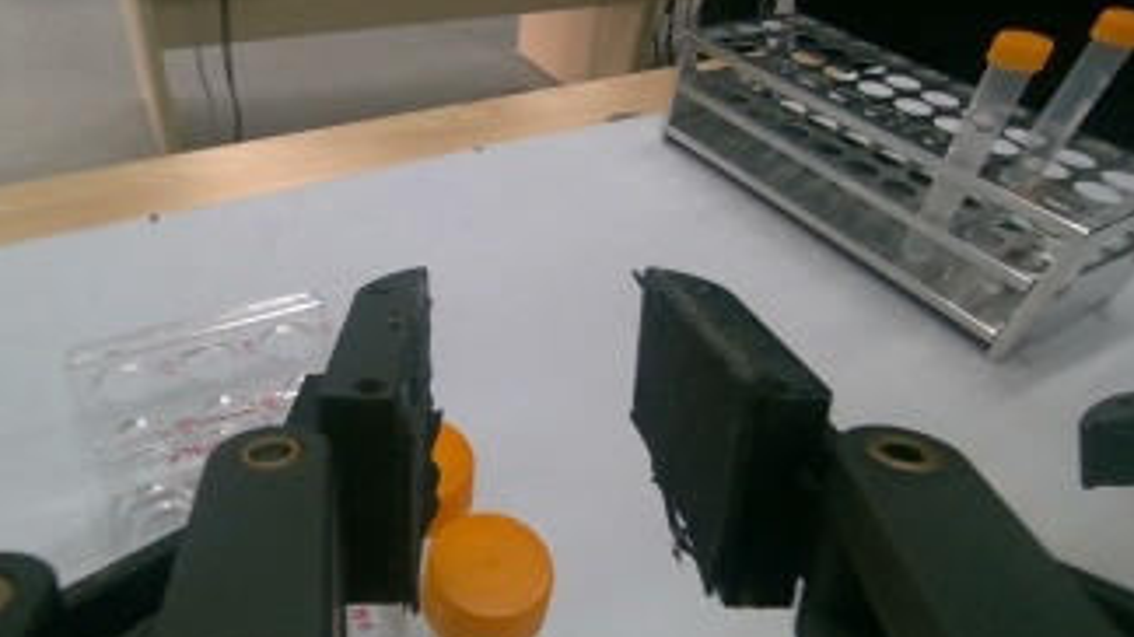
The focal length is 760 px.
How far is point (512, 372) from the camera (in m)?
0.332
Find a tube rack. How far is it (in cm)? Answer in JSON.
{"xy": [806, 110], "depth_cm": 42.5}
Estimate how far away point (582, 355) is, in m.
0.342
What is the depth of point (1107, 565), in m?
0.272
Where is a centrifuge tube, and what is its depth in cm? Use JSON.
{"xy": [488, 575], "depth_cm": 12.1}
